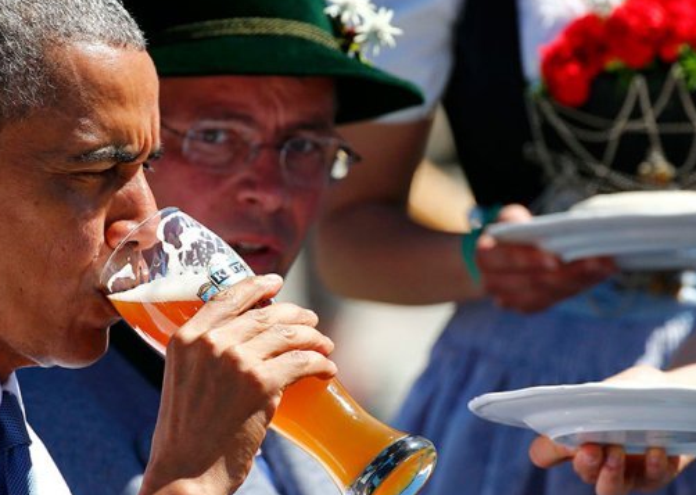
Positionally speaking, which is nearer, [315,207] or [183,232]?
[183,232]

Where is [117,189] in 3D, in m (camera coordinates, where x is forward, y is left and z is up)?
(4.27, 0.26, 0.06)

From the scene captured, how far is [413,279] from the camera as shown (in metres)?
7.95

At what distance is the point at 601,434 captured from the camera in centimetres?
524

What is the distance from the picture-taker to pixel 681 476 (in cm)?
714

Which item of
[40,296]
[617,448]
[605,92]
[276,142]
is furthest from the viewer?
[605,92]

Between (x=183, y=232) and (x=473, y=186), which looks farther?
(x=473, y=186)

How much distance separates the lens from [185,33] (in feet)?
20.9

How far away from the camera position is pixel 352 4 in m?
6.99

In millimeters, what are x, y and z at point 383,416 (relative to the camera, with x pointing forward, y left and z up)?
(13803, -126, -604)

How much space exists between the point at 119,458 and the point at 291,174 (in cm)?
93

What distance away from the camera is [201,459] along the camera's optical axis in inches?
155

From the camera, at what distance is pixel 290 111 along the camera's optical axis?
6516mm

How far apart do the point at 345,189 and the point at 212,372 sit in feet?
13.9

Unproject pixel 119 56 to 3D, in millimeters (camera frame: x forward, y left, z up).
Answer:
(4252, 251, 210)

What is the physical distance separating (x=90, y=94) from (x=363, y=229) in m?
3.97

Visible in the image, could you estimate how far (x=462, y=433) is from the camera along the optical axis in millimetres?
7548

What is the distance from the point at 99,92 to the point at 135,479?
1.52m

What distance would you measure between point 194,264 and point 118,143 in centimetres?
17

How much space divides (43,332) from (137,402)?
66.1 inches

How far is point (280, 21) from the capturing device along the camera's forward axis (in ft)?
21.2

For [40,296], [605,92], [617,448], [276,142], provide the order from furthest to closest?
[605,92], [276,142], [617,448], [40,296]

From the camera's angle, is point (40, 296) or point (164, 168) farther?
point (164, 168)
